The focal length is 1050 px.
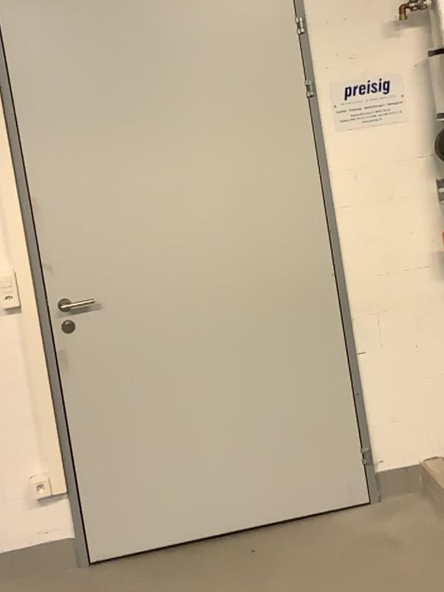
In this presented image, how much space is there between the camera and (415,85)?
4.12 m

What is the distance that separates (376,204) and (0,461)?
1770 millimetres

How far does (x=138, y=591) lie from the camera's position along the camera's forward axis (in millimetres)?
3920

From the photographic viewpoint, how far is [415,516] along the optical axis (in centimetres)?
412

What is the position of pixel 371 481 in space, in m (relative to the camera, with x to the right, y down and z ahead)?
(0.61, 0.75, 4.36)

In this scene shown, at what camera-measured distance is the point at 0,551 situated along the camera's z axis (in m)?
4.28

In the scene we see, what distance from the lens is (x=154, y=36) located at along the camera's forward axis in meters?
3.99

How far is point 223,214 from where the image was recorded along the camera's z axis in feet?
13.5

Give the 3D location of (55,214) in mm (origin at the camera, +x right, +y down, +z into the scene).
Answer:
(-636, -313, 4044)

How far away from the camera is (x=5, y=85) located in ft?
13.0

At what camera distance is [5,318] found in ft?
13.4

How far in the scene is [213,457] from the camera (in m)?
4.26

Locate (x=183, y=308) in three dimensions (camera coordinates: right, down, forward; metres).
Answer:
(-0.15, 0.05, 4.16)
